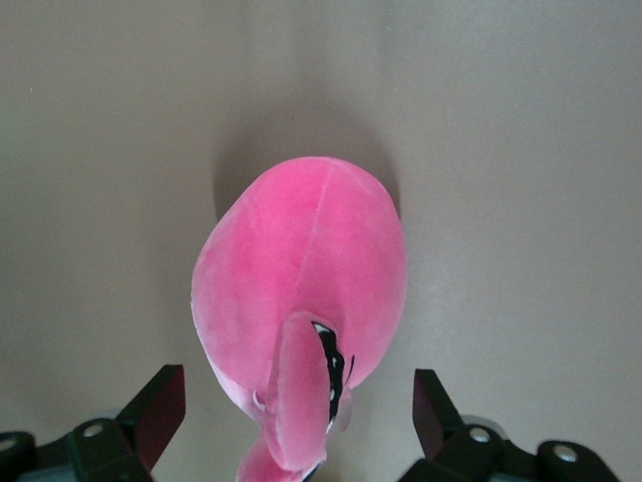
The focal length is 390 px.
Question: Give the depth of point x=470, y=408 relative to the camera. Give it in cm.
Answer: It's 35.2 cm away.

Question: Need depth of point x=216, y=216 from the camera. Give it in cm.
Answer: 32.8 cm.

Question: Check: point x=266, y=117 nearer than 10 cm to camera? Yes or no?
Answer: no

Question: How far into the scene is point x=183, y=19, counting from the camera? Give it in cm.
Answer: Approximately 27.3 cm.

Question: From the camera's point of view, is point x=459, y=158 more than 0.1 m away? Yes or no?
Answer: yes

